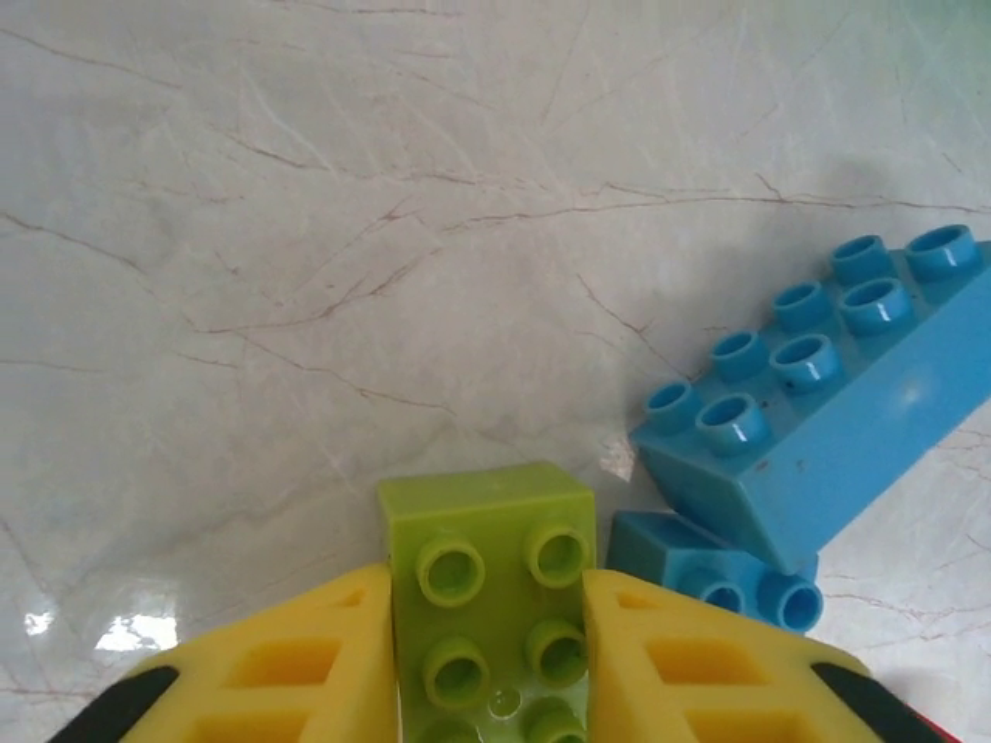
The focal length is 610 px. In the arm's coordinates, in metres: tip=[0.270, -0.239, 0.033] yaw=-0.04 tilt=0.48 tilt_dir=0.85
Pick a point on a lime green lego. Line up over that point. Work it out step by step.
Lime green lego: at (490, 548)
Going straight down, the gripper lands at: (491, 603)
Gap right in the image ≈ -0.001 m
Gap up in the image ≈ 0.010 m
Image right, in the arm's axes = (cos(yaw), sin(yaw)) = (cos(-0.04), sin(-0.04)) = (0.999, -0.040)
Image up, in the arm's axes = (-sin(yaw), cos(yaw)) = (0.040, 0.999)
Move = gap right × image right + gap up × image up = -0.001 × (0.999, -0.040) + 0.010 × (0.040, 0.999) = (-0.001, 0.010) m
Target = tip + move = (0.270, -0.239) + (-0.001, 0.010) = (0.269, -0.229) m
Length of the move = √((-0.001)² + 0.010²) = 0.010 m
Lined up already (within 0.02 m)? 0.010 < 0.02, so yes
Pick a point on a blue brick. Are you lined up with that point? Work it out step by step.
Blue brick: at (813, 409)
Going straight down, the gripper lands at: (491, 603)
Gap right in the image ≈ 0.045 m
Gap up in the image ≈ 0.030 m
Image right, in the arm's axes = (cos(yaw), sin(yaw)) = (cos(-0.04), sin(-0.04)) = (0.999, -0.040)
Image up, in the arm's axes = (-sin(yaw), cos(yaw)) = (0.040, 0.999)
Move = gap right × image right + gap up × image up = 0.045 × (0.999, -0.040) + 0.030 × (0.040, 0.999) = (0.046, 0.028) m
Target = tip + move = (0.270, -0.239) + (0.046, 0.028) = (0.316, -0.211) m
Length of the move = √(0.046² + 0.028²) = 0.054 m
Lined up (within 0.02 m)? 0.054 ≥ 0.02, so no
